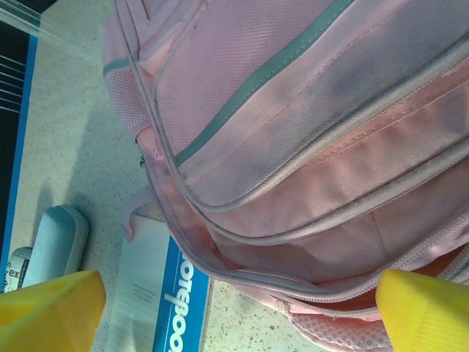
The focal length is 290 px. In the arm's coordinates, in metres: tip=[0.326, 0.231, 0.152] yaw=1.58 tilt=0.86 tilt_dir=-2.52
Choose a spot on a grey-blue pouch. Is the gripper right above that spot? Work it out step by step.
Grey-blue pouch: at (56, 243)
Where the gripper would land: (324, 265)
Gap right in the image ≈ -0.350 m
Gap up in the image ≈ 0.012 m
Image right, in the arm's axes = (cos(yaw), sin(yaw)) = (cos(1.58), sin(1.58)) = (-0.009, 1.000)
Image up, in the arm's axes = (-sin(yaw), cos(yaw)) = (-1.000, -0.009)
Move = gap right × image right + gap up × image up = -0.350 × (-0.009, 1.000) + 0.012 × (-1.000, -0.009) = (-0.009, -0.350) m
New position = tip + move = (0.326, 0.231) + (-0.009, -0.350) = (0.317, -0.119) m
Length of the move = √((-0.009)² + (-0.350)²) = 0.350 m
Lined up (within 0.02 m)? 0.350 ≥ 0.02, so no
